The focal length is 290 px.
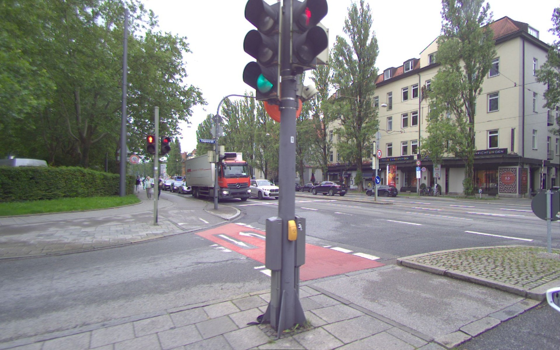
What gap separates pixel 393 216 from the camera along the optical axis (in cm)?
1202

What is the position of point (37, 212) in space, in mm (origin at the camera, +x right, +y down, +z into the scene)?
(-9170, 1260, 10770)

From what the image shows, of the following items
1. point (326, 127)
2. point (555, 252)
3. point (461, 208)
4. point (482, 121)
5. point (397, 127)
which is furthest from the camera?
point (326, 127)

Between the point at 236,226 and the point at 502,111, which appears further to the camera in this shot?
the point at 502,111

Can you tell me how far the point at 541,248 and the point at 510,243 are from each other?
0.58 meters

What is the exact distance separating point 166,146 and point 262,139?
188ft

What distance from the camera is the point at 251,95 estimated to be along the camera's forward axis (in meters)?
2.77

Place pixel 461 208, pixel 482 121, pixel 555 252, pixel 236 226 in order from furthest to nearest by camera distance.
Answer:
pixel 482 121
pixel 461 208
pixel 236 226
pixel 555 252

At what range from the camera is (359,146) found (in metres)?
45.9

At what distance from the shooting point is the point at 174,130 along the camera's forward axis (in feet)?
129

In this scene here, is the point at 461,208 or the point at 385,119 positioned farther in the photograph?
the point at 385,119

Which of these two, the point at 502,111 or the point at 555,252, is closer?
the point at 555,252

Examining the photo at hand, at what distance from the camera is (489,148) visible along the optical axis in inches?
1338

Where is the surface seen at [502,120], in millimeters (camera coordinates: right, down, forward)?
(25922, -6365, 33808)

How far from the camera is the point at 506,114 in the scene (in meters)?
33.4

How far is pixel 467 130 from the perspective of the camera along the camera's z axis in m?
31.4

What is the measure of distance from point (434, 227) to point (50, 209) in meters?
14.2

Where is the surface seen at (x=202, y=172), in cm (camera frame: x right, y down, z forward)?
(-670, -36, 2415)

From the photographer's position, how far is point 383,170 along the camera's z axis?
49.4 metres

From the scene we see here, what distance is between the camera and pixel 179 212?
12.3m

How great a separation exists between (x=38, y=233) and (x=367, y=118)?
4594 cm

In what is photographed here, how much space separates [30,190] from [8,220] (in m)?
6.71

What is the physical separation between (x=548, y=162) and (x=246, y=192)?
43.2 m
